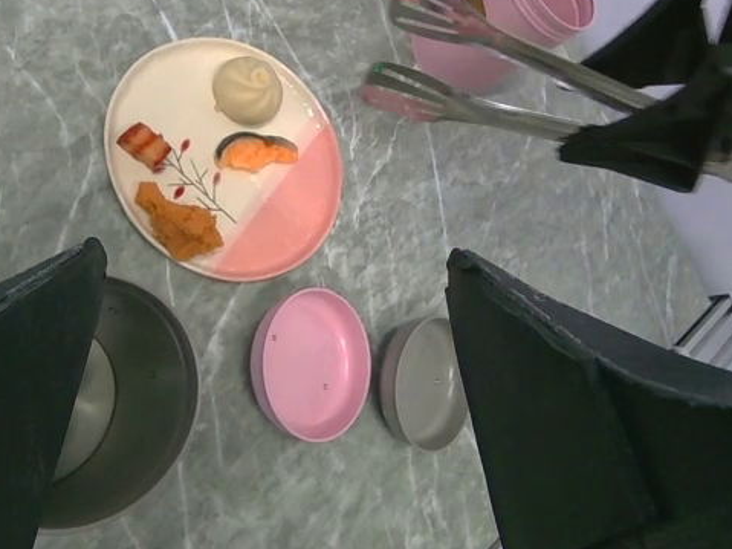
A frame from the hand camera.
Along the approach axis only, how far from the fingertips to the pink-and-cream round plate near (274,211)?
~22.1 cm
